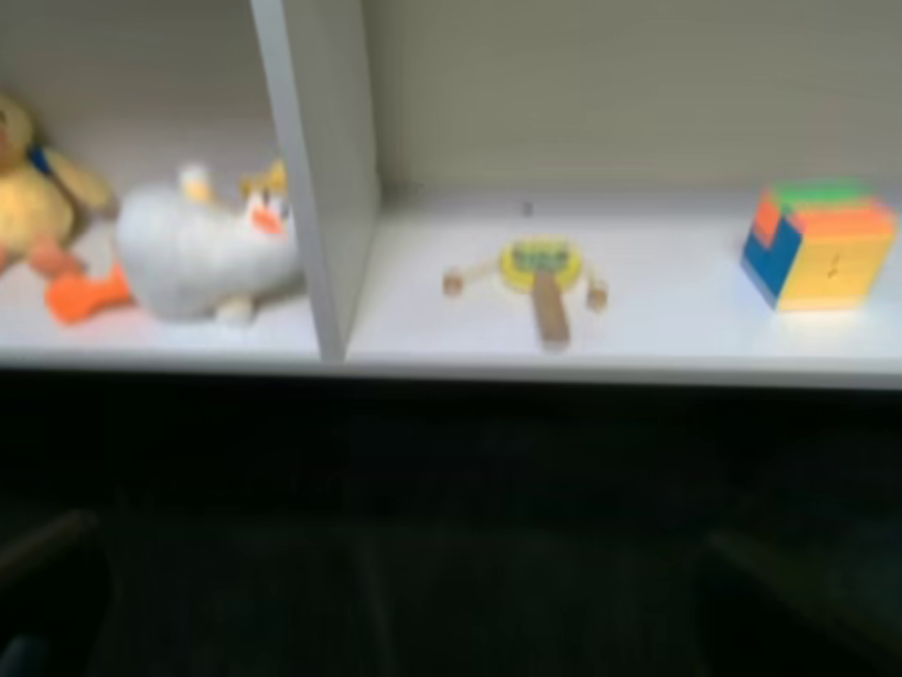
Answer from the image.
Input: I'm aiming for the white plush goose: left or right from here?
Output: Left.
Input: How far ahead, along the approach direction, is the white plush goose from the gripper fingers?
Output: Around 25.0 centimetres.
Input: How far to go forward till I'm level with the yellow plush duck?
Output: Around 34.5 centimetres.
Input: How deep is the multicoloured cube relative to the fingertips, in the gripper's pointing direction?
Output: Around 24.6 centimetres.
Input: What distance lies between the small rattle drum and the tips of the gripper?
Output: Around 30.8 centimetres.
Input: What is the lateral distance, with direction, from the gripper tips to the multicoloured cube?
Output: 21.4 centimetres to the right.
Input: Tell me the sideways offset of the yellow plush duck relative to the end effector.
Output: 28.4 centimetres to the left.
